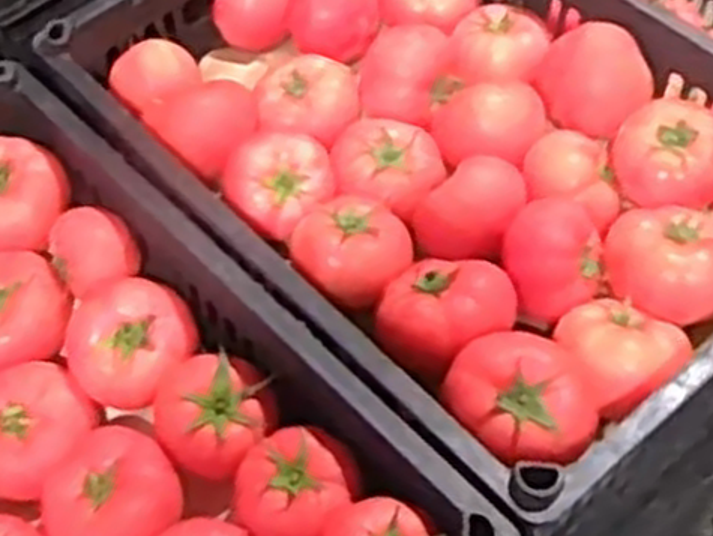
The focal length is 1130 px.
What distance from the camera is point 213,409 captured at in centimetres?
70.2

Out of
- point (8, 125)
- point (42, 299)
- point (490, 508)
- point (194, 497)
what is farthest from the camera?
point (8, 125)

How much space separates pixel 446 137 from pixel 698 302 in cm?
23.5

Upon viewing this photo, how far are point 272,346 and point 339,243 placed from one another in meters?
0.113

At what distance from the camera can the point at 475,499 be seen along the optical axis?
0.601 meters

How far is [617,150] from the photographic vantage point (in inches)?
32.41

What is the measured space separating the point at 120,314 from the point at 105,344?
0.89 inches

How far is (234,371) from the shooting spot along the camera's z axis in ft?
2.353

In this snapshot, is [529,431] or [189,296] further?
[189,296]

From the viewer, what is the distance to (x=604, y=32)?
86.0 cm

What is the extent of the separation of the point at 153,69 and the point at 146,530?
412 millimetres

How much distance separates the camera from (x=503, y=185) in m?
0.797

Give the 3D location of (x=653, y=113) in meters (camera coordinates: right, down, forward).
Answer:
(0.215, -0.112, 0.826)

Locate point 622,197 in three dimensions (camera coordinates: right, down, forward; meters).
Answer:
(0.189, -0.051, 0.813)

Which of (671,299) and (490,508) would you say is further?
(671,299)

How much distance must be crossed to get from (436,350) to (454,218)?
0.412 ft

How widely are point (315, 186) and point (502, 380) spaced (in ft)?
0.771

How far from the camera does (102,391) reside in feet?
2.409

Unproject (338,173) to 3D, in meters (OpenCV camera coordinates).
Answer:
(-0.014, -0.072, 0.851)

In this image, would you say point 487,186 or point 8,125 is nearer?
point 487,186

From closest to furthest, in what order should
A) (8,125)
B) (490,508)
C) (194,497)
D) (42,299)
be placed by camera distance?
(490,508), (194,497), (42,299), (8,125)

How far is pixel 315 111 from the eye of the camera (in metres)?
0.906

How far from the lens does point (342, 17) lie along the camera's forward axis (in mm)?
931
